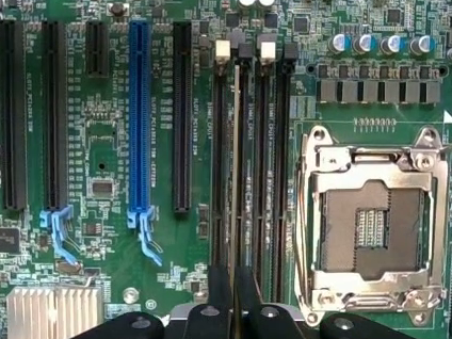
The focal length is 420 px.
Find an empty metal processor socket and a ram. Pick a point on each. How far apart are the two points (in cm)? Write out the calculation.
Empty metal processor socket: pixel (371, 223), depth ~ 21.3 cm
Ram: pixel (236, 159), depth ~ 20.7 cm
Difference in the image plane ~ 7.7 cm
Depth difference = 21.3 - 20.7 = 0.6 cm
Straight-line distance = sqrt(difference in the image plane**2 + depth difference**2) = sqrt(7.7**2 + 0.6**2) = 7.7 cm
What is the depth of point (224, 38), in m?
0.21
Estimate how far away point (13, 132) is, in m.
0.20
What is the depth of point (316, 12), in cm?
20.8
